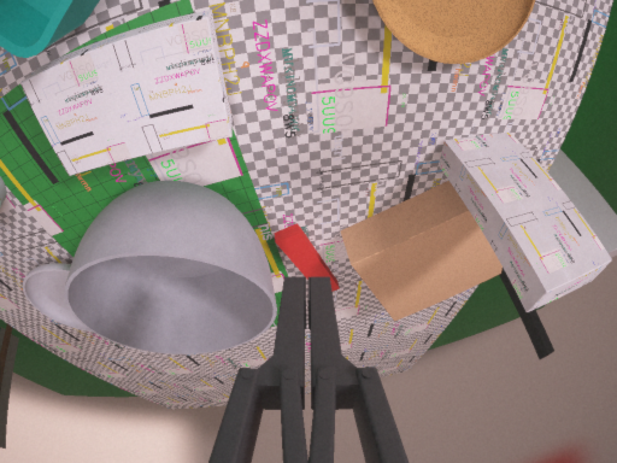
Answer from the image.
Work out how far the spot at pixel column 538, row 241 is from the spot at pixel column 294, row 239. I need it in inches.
9.6

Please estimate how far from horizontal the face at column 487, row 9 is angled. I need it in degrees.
0

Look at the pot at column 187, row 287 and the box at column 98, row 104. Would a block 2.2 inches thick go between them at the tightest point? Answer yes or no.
no

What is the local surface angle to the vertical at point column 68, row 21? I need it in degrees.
0

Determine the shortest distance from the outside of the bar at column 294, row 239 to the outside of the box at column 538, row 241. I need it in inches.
6.7

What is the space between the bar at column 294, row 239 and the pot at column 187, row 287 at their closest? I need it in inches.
0.9

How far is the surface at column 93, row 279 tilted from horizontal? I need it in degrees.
80

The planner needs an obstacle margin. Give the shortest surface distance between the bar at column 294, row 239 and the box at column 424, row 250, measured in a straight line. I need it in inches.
1.5

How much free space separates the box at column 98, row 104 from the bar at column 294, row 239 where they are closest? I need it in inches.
5.8

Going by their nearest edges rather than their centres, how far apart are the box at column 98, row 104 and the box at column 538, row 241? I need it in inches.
8.2

